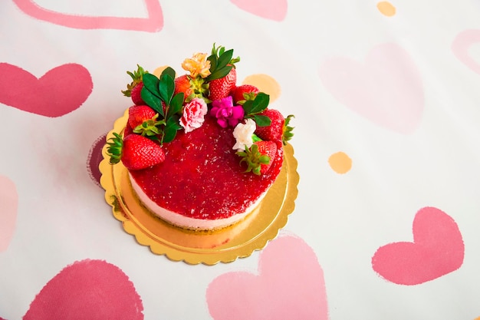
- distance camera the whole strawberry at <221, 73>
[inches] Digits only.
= 25.9
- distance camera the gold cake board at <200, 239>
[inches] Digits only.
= 26.8
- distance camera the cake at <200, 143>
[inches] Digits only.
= 25.6
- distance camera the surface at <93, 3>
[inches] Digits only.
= 32.3
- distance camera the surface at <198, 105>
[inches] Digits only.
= 25.4
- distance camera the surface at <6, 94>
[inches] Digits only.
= 28.7
